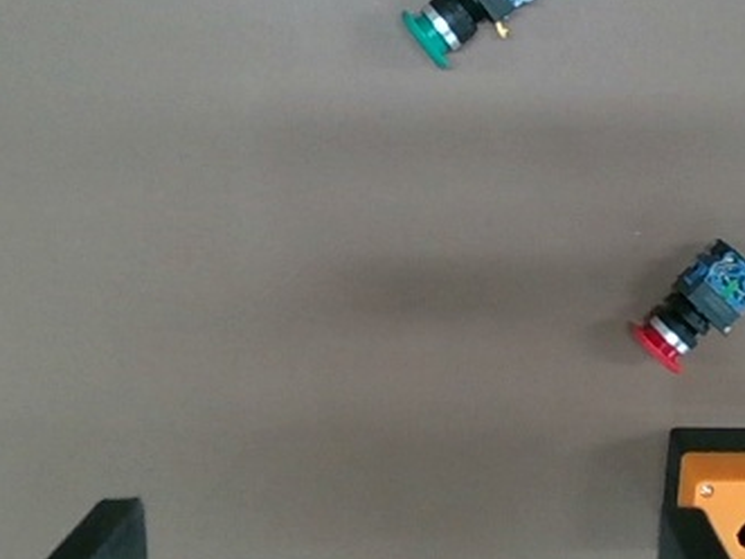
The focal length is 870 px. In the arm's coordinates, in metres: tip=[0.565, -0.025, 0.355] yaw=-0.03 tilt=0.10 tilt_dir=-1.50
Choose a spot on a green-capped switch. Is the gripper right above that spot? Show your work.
Green-capped switch: pixel (471, 7)
Where the gripper would land: (435, 177)
Gap right in the image ≈ 0.022 m
Gap up in the image ≈ 0.097 m
Image right, in the arm's axes = (cos(yaw), sin(yaw)) = (cos(-0.03), sin(-0.03)) = (1.000, -0.030)
Image up, in the arm's axes = (-sin(yaw), cos(yaw)) = (0.030, 1.000)
Move = gap right × image right + gap up × image up = 0.022 × (1.000, -0.030) + 0.097 × (0.030, 1.000) = (0.025, 0.096) m
Goal = tip + move = (0.565, -0.025) + (0.025, 0.096) = (0.590, 0.071) m
Distance to move = √(0.025² + 0.096²) = 0.099 m
Lined up (within 0.02 m)? 0.099 ≥ 0.02, so no
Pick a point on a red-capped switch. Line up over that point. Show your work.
Red-capped switch: pixel (698, 303)
Where the gripper would land: (435, 177)
Gap right in the image ≈ 0.152 m
Gap up in the image ≈ -0.072 m
Image right, in the arm's axes = (cos(yaw), sin(yaw)) = (cos(-0.03), sin(-0.03)) = (1.000, -0.030)
Image up, in the arm's axes = (-sin(yaw), cos(yaw)) = (0.030, 1.000)
Move = gap right × image right + gap up × image up = 0.152 × (1.000, -0.030) + (-0.072) × (0.030, 1.000) = (0.150, -0.077) m
Goal = tip + move = (0.565, -0.025) + (0.150, -0.077) = (0.715, -0.102) m
Distance to move = √(0.150² + (-0.077)²) = 0.169 m
Lined up before moving (within 0.02 m)? 0.169 ≥ 0.02, so no
